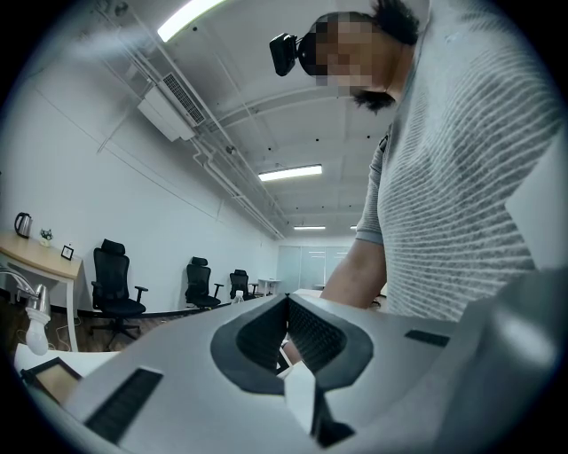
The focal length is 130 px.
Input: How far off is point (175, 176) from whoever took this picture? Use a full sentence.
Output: From where the picture was taken, point (175, 176) is about 198 cm away.
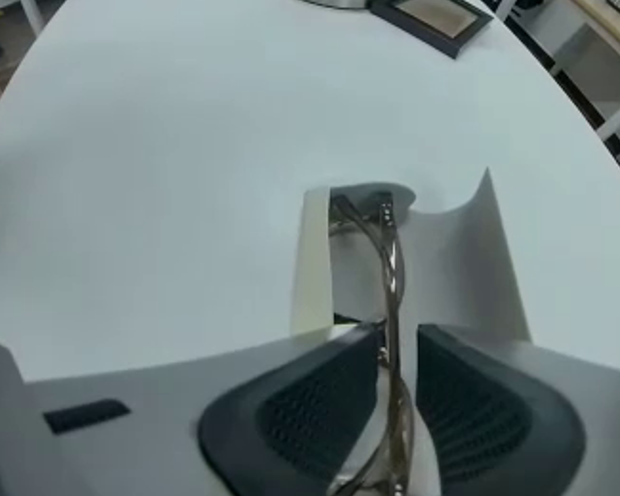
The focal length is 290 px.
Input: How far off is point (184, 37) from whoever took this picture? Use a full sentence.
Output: From where the picture was taken, point (184, 37) is about 24 cm away.
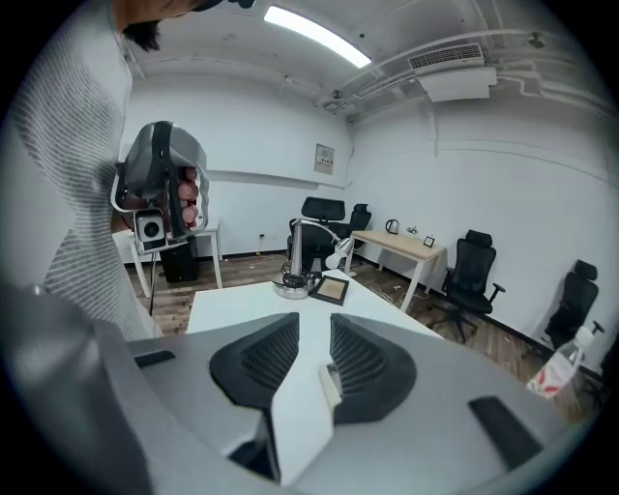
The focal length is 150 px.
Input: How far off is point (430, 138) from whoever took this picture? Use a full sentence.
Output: From where the picture was taken, point (430, 138) is about 151 cm away.
